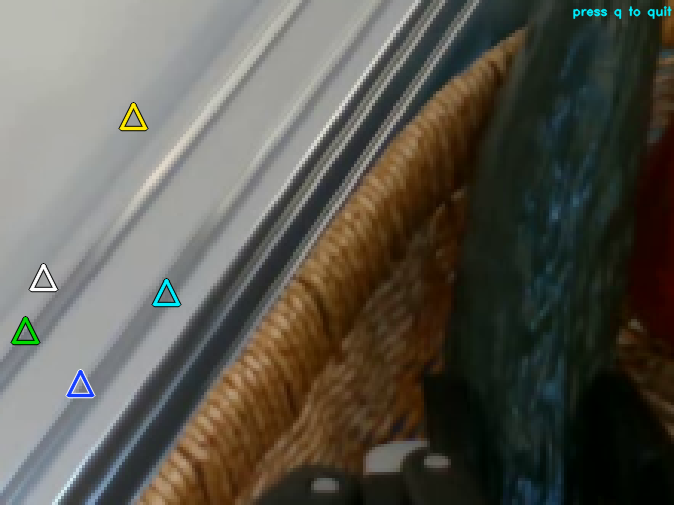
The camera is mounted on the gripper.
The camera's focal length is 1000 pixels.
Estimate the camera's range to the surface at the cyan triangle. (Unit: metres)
~0.346m.

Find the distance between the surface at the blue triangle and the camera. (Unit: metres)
~0.329m.

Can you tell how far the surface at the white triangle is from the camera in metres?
~0.358m.

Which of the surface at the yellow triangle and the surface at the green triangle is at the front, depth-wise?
The surface at the green triangle.

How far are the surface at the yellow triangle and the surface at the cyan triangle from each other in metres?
~0.099m.

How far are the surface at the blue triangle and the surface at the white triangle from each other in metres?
~0.049m.

